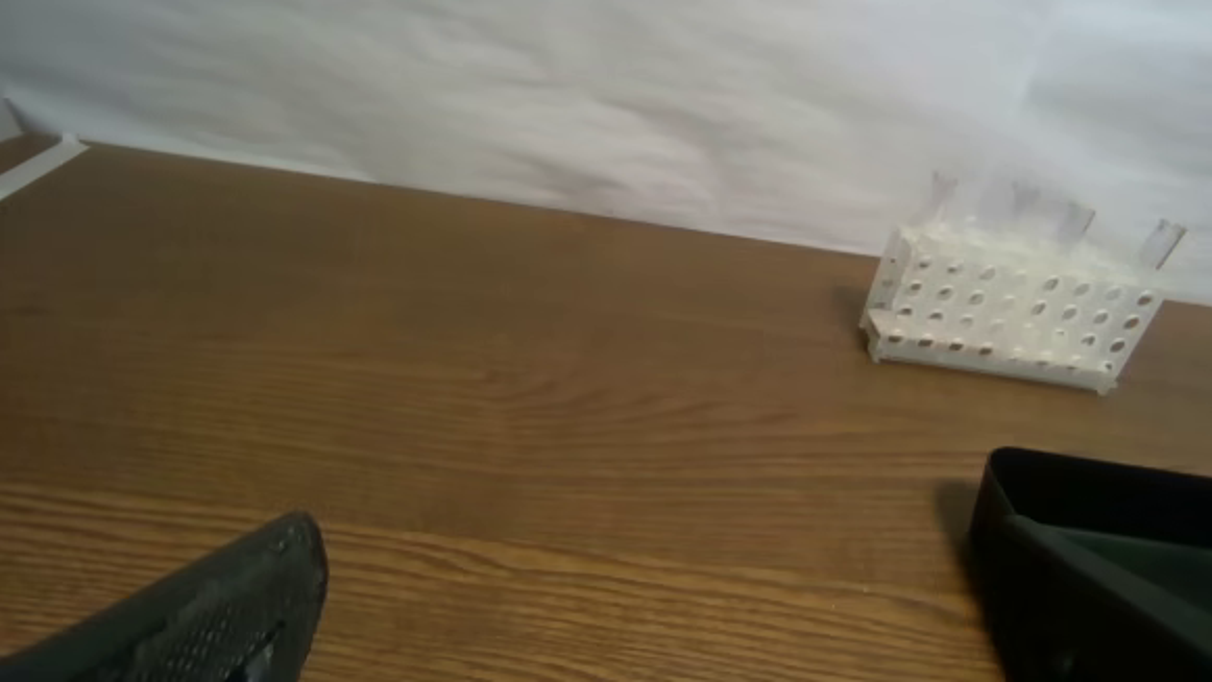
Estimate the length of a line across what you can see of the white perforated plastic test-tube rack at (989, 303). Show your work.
True size ~ 9.7 cm
Edge pixels: (1001, 374), (1021, 238)
Apparent size = sqrt((1021 - 1001)**2 + (374 - 238)**2) = 137 px
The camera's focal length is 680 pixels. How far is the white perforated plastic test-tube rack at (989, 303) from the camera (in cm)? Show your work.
Depth = focal length * true size / apparent size = 680 * 9.7 / 137 = 48.1 cm
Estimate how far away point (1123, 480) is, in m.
0.343
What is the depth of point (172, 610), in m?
0.071
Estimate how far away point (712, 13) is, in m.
0.546
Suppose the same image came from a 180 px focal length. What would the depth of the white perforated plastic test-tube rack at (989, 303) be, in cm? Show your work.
Depth = focal length * true size / apparent size = 180 * 9.7 / 137 = 12.7 cm
